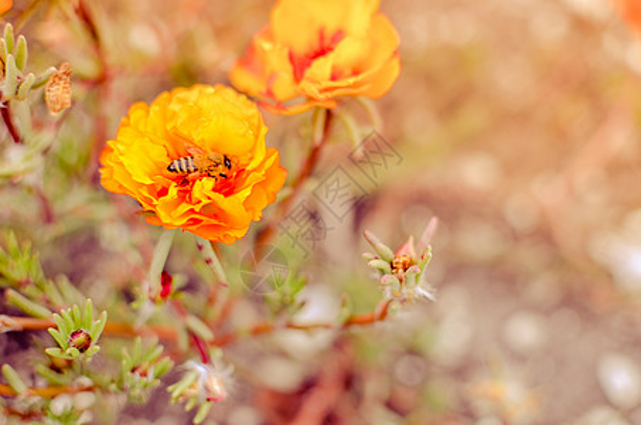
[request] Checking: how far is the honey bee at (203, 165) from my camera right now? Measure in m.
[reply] 0.178 m.
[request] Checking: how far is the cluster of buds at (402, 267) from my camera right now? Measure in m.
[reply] 0.185 m.
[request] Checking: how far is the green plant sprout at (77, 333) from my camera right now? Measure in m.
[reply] 0.186 m.
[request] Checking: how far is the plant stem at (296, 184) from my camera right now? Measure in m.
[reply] 0.220 m.
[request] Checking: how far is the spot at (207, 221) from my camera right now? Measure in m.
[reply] 0.173 m.
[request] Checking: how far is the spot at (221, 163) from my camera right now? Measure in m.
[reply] 0.181 m.
